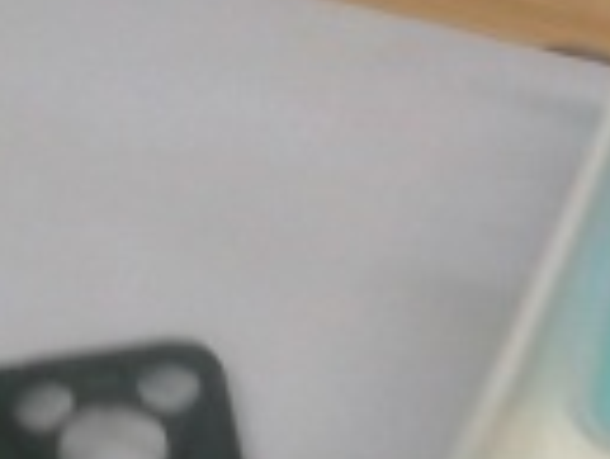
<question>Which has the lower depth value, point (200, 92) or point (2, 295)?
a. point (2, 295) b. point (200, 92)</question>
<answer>a</answer>
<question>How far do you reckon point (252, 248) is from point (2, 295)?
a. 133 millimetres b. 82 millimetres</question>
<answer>b</answer>
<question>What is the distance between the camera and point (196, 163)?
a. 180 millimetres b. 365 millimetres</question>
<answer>b</answer>
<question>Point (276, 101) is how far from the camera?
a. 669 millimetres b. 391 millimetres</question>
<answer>b</answer>
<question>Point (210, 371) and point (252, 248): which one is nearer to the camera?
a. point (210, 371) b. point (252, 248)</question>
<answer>a</answer>
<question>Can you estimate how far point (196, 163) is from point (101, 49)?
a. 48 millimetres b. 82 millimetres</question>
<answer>b</answer>
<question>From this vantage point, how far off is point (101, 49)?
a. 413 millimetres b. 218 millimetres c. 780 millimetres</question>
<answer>a</answer>
